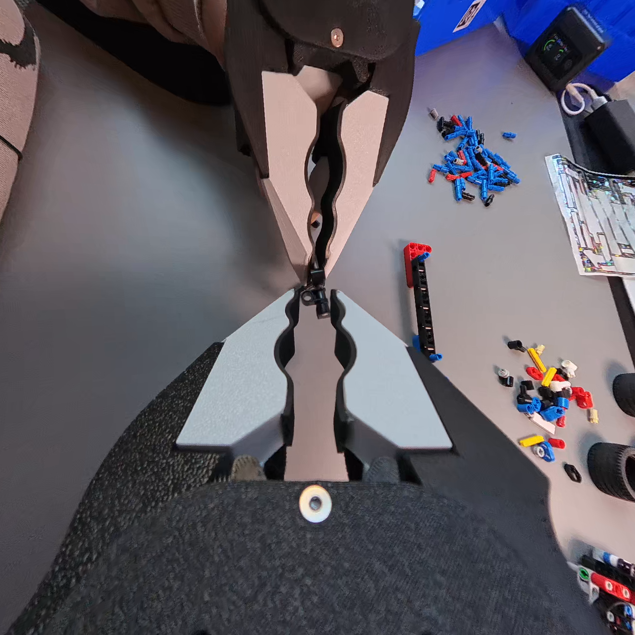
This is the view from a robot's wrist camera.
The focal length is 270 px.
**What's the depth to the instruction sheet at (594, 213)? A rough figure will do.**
Around 34 cm.

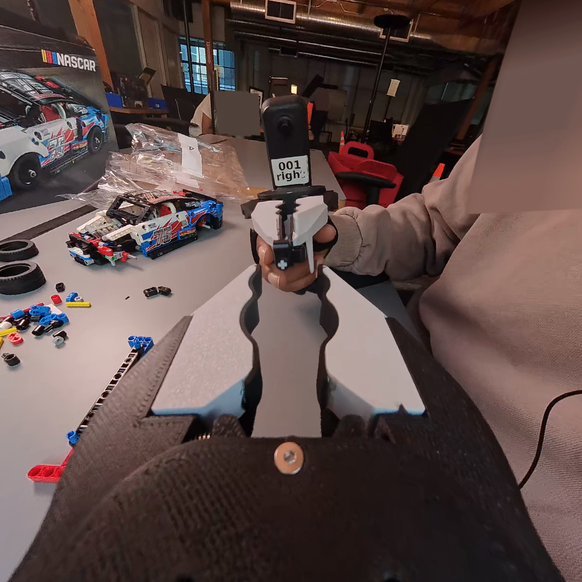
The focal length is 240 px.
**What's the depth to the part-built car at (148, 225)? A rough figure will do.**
Around 37 cm.

